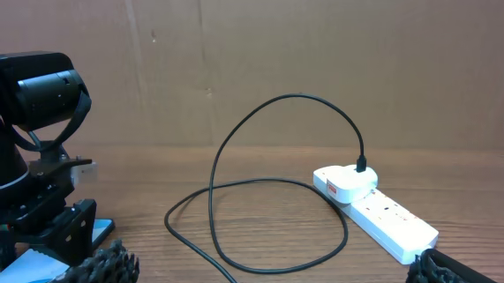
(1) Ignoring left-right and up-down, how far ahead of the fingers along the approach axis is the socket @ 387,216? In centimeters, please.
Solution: 23.3 cm
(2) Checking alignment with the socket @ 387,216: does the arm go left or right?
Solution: right
